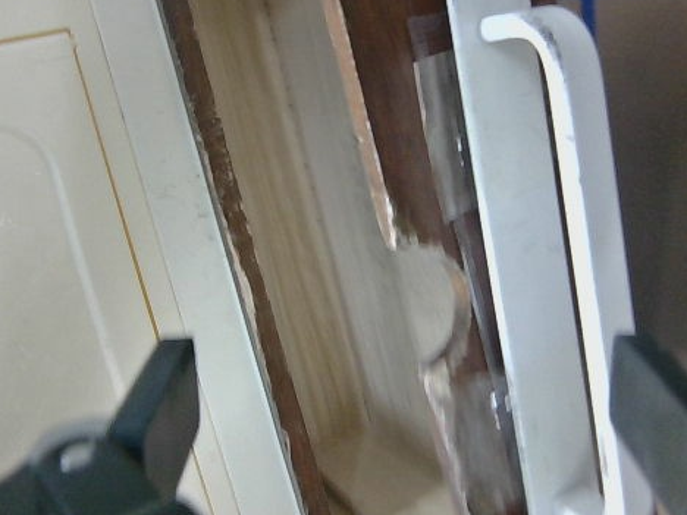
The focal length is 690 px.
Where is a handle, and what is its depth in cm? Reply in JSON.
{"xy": [498, 34], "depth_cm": 18.4}
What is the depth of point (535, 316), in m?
0.20
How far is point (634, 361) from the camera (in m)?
0.13
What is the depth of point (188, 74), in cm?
30.5
